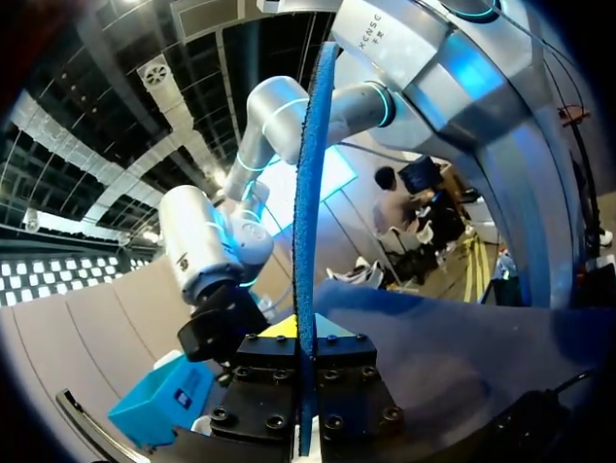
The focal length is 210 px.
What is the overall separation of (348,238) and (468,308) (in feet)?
6.311

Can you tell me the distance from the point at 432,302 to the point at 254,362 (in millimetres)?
391

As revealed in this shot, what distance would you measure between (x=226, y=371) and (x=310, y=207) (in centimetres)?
24.3

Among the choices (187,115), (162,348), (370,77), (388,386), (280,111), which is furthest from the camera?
(187,115)

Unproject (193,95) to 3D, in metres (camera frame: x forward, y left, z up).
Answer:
(3.067, 2.341, 2.812)

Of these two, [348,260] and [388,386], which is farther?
[348,260]

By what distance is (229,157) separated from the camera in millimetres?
5452

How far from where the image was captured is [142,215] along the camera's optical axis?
185.21 inches

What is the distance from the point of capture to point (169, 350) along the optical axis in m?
1.742

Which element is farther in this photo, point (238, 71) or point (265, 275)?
point (238, 71)

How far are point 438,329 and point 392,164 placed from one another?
2.545 m

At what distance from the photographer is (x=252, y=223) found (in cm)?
38.7

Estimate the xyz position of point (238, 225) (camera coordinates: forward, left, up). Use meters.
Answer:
(0.360, 0.126, 0.012)

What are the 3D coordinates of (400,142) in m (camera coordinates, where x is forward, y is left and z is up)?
(0.457, -0.239, 0.230)

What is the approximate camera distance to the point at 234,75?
3054mm

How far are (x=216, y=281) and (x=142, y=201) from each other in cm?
602.9

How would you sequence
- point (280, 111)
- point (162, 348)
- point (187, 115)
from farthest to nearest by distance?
point (187, 115) → point (162, 348) → point (280, 111)

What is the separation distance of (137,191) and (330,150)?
199.09 inches

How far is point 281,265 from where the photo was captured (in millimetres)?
2270

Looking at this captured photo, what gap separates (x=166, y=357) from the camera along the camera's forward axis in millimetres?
1574

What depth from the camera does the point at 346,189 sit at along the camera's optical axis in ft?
6.090

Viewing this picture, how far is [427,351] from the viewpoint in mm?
235
